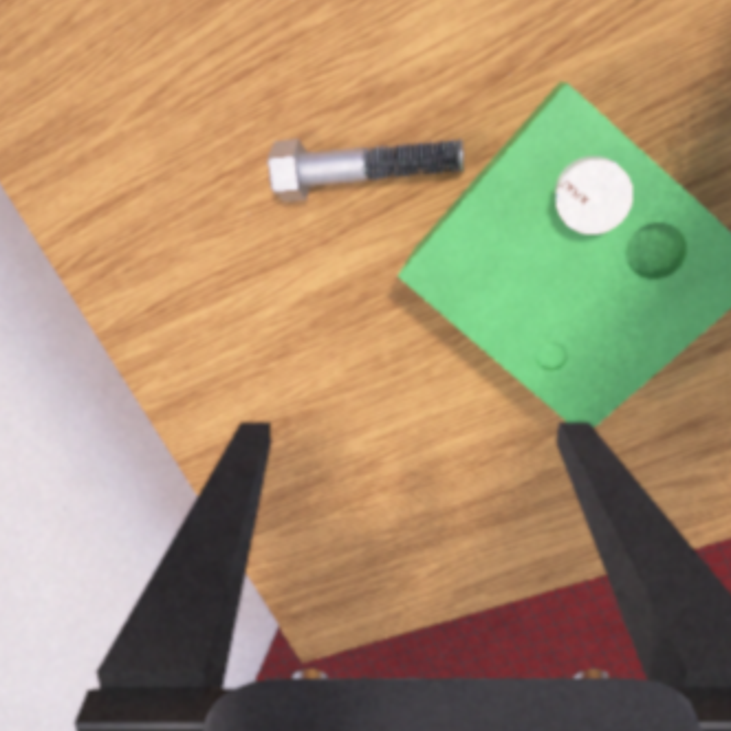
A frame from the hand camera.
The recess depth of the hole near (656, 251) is 1.5 cm.
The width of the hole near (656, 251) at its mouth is 2.9 cm.
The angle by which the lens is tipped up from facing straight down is 24°.
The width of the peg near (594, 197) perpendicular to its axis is 3.4 cm.
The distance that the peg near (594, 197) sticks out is 1.9 cm.
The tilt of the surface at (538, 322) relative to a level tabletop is 0°.
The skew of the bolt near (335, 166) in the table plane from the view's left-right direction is 6°.
